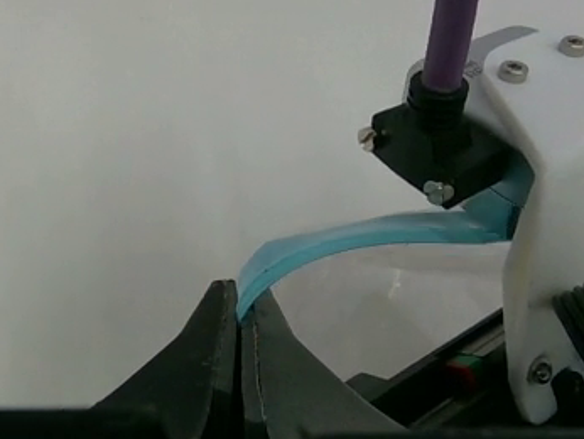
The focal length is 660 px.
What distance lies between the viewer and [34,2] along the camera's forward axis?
309 millimetres

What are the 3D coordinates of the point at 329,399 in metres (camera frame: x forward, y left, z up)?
(0.084, -0.005, -0.023)

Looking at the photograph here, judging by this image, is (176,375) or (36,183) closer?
(176,375)

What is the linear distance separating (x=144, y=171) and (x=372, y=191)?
11.2cm

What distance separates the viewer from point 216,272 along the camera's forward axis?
28.5cm

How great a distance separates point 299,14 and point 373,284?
155 millimetres

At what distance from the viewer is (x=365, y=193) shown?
327 millimetres

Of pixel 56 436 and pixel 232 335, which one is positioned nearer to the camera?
pixel 56 436

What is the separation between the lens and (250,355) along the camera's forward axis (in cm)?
10.0

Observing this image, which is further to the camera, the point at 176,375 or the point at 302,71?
the point at 302,71

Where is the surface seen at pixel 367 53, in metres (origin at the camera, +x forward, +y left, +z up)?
(0.365, -0.040, 0.091)

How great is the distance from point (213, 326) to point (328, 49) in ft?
0.882

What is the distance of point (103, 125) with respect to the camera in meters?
0.294

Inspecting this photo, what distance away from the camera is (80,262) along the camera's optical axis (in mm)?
266

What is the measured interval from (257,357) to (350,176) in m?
0.235

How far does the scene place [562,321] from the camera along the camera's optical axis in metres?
0.141

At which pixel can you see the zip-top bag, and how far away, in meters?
[395,296], 0.309 meters

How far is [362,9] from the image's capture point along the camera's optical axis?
1.240 ft
